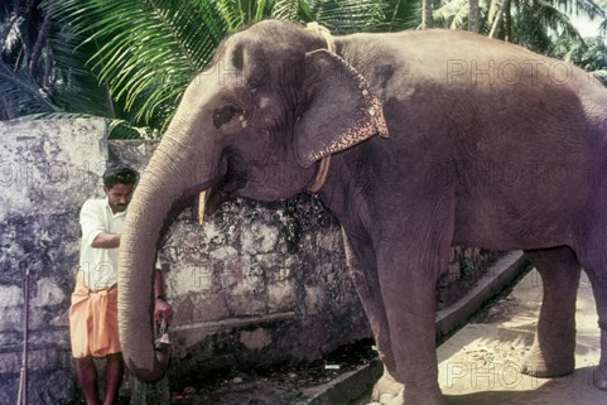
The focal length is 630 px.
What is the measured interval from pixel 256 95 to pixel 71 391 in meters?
2.83

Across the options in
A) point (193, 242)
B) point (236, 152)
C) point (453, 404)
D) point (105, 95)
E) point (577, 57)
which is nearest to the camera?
point (236, 152)

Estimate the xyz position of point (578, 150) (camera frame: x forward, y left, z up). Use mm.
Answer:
(3644, -1613, 303)

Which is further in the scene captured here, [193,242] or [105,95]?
[105,95]

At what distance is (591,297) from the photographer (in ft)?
23.6

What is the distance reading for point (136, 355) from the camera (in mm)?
2800

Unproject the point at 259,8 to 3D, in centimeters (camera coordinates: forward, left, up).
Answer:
(583, 41, 180)

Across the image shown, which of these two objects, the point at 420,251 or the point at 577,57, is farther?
the point at 577,57

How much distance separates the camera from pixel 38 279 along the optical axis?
4.61m

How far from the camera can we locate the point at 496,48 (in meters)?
3.76

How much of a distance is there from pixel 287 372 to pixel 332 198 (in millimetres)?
2251

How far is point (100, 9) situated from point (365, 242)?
377 centimetres

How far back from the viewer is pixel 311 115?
3.25 meters

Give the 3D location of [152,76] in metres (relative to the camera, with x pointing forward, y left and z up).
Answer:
(6.15, 1.47, 1.23)

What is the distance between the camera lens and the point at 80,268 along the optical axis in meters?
4.29

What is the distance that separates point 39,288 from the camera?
461 cm

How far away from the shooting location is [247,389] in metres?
4.94

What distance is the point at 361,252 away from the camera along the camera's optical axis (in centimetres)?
386

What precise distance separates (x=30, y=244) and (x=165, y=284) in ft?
3.36

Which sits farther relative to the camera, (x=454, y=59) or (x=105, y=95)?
(x=105, y=95)

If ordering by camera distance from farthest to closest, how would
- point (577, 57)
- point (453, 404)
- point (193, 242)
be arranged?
1. point (577, 57)
2. point (193, 242)
3. point (453, 404)

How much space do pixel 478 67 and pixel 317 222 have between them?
8.01 ft

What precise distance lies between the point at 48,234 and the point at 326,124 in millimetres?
2520
